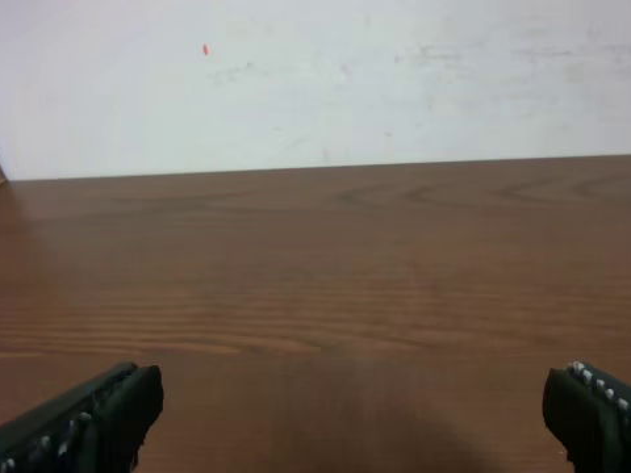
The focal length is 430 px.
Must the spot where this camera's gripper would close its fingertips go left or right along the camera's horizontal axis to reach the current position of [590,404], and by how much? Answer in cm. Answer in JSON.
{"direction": "right", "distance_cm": 4.2}

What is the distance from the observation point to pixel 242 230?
495 mm

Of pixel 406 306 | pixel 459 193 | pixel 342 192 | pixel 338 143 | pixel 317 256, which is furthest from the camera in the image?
pixel 338 143

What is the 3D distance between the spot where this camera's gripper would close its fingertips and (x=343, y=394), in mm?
210

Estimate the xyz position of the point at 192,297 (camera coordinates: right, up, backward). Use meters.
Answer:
(-0.111, -0.056, -0.402)

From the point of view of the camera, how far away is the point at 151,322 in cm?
37.8

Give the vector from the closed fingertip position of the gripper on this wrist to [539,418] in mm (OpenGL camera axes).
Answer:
(133, -81, -160)

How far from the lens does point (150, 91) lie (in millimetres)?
606

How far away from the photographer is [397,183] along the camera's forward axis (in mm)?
555

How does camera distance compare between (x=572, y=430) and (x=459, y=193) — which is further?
(x=459, y=193)

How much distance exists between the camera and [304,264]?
1.391 ft

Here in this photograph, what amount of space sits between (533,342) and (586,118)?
1.274 feet

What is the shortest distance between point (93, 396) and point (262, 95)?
0.553 m

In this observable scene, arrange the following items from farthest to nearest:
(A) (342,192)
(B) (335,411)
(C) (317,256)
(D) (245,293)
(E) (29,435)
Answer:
(A) (342,192)
(C) (317,256)
(D) (245,293)
(B) (335,411)
(E) (29,435)

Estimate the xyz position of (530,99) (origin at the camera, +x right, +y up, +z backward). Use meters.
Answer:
(0.284, 0.182, -0.538)

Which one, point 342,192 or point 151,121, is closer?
point 342,192

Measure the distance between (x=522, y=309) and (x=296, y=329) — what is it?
0.611 feet

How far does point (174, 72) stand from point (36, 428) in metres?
0.595

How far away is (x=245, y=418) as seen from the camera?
0.938 feet

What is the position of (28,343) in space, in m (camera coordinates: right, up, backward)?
(-0.237, -0.089, -0.374)

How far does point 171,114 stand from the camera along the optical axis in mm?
618

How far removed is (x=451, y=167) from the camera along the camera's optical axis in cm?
57.7

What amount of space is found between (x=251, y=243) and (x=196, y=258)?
0.191ft

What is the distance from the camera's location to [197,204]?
564 mm

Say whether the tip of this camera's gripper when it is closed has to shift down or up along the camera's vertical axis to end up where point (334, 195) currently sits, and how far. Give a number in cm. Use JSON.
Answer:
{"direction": "up", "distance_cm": 8.6}

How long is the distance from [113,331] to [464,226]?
35.0cm

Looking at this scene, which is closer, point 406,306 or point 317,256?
point 406,306
